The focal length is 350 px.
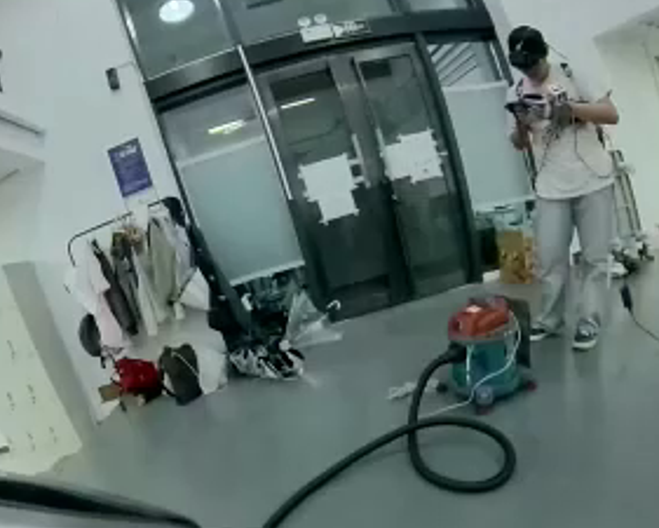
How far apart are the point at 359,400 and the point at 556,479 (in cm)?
106.7

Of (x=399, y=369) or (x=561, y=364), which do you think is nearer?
(x=561, y=364)

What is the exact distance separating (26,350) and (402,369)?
3.027m

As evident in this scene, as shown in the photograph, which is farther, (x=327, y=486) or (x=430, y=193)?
(x=430, y=193)

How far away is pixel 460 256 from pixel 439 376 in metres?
2.093

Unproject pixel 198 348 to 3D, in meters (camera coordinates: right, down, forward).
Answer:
(-1.020, 0.640, 2.591)

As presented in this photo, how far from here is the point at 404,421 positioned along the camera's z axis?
1.570 m

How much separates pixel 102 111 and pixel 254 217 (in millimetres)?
1689

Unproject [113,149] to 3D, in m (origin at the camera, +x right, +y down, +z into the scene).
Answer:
(-1.798, -1.098, 2.774)

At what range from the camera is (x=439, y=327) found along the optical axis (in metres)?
2.721

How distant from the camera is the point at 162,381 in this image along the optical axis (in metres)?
2.529

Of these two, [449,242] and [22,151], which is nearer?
[22,151]

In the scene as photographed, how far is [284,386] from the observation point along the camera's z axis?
2.279 m

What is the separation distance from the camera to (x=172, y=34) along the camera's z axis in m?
3.144

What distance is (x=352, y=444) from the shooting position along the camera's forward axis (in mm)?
1459

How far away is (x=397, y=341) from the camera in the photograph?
2644mm

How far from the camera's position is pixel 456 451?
1278 mm

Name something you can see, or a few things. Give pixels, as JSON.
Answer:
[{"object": "person", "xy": [559, 172]}]
